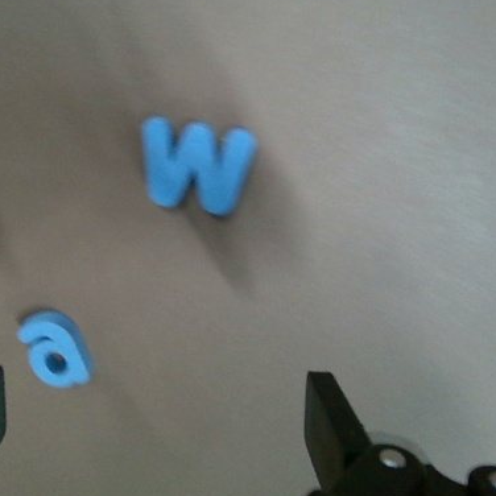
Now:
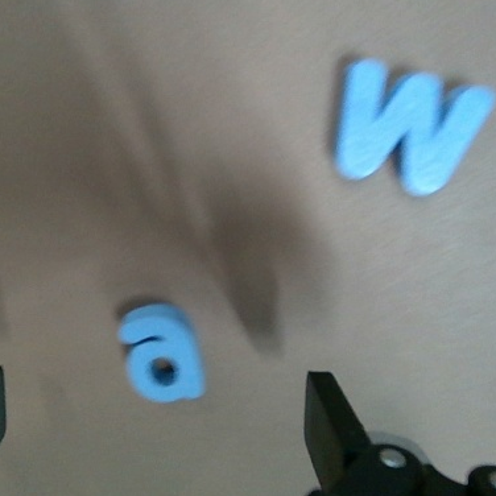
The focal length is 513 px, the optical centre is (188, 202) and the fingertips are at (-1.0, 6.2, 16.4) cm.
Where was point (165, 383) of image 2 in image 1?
[59, 372]
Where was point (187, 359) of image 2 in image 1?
[74, 355]
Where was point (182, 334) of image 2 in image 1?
[65, 334]
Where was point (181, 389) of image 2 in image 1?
[70, 377]
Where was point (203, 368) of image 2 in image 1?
[88, 362]
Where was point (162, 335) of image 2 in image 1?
[53, 336]
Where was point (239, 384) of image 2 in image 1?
[119, 371]
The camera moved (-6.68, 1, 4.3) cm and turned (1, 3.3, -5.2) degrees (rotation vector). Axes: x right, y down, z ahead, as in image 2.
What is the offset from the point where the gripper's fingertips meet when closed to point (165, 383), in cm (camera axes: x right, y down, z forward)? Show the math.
Same point in image 1: (59, 372)
Lens distortion: small
With the camera's turn undone = (59, 372) rotated by (-1, -3.3, 5.2) degrees = (11, 371)
Shift in x = 11 - 165 = -154 px
Pixels from centre = 11 - 188 = -177 px
Depth = (focal length * move right - pixels from centre * move ahead) / shift = (513 * (-6.68) - (-177) * 4.3) / (-154) = (-3426.84 - (-761.1)) / (-154) = -2665.74 / (-154) = 17.3 cm
Right of the camera = (x - centre x) * depth / focal length = (165 - 188) * 17.3 / 513 = -0.8 cm
Down from the camera = (y - centre y) * depth / focal length = (383 - 202) * 17.3 / 513 = 6.1 cm
Offset = (right, down, depth) - fingertips = (-0.8, 6.1, 17.3) - (-1.0, 6.2, 16.4) = (0.2, -0.1, 0.9) cm
Would the fingertips close on that exact spot? maybe
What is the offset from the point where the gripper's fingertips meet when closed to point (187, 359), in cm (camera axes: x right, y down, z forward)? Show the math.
Same point in image 1: (74, 355)
Lens distortion: small
With the camera's turn undone = (74, 355) rotated by (-1, -3.3, 5.2) degrees = (28, 355)
Shift in x = 28 - 187 = -159 px
Pixels from centre = 28 - 188 = -160 px
Depth = (focal length * move right - pixels from centre * move ahead) / shift = (513 * (-6.68) - (-160) * 4.3) / (-159) = (-3426.84 - (-688)) / (-159) = -2738.84 / (-159) = 17.2 cm
Right of the camera = (x - centre x) * depth / focal length = (187 - 188) * 17.2 / 513 = 0.0 cm
Down from the camera = (y - centre y) * depth / focal length = (359 - 202) * 17.2 / 513 = 5.3 cm
Offset = (right, down, depth) - fingertips = (0.0, 5.3, 17.2) - (-1.0, 6.2, 16.4) = (1.0, -0.9, 0.8) cm
Would the fingertips close on that exact spot? maybe
